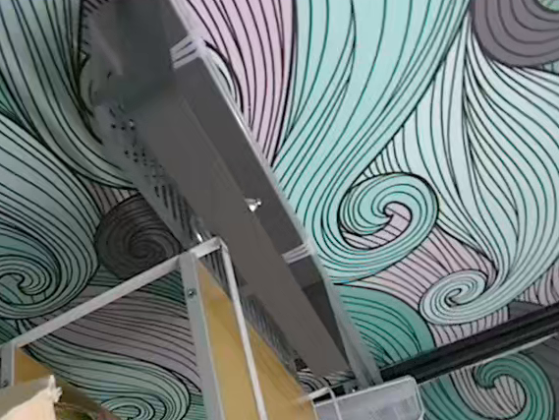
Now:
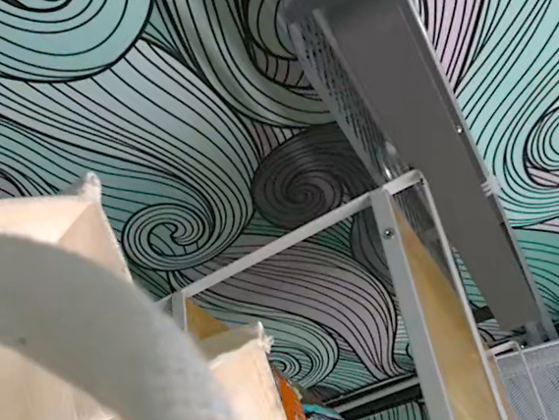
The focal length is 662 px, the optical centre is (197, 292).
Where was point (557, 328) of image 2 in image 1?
[382, 373]
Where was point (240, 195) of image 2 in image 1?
[84, 249]
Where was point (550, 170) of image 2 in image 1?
[361, 235]
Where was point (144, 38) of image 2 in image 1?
out of view
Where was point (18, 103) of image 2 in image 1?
out of view
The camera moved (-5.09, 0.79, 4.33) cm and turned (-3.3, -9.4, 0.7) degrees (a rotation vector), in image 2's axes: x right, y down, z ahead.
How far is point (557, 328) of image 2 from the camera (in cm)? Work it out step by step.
In image 1: (382, 373)
Lens distortion: small, but non-square pixels can throw off triangulation
Depth ~ 92.9 cm
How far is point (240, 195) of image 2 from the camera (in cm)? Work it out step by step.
In image 1: (84, 249)
Lens distortion: small, but non-square pixels can throw off triangulation
Depth ~ 69.9 cm
